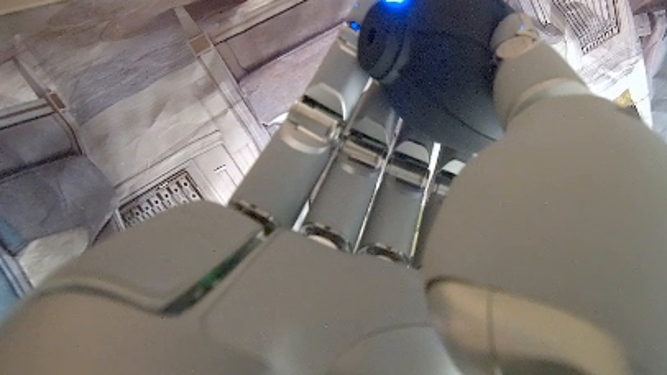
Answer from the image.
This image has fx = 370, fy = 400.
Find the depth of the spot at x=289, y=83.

575 millimetres.

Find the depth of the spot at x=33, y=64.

531 millimetres.

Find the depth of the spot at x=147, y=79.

539 millimetres.

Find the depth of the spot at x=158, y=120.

543 millimetres.

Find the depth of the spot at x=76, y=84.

535 millimetres.

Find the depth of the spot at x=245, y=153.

578 millimetres.

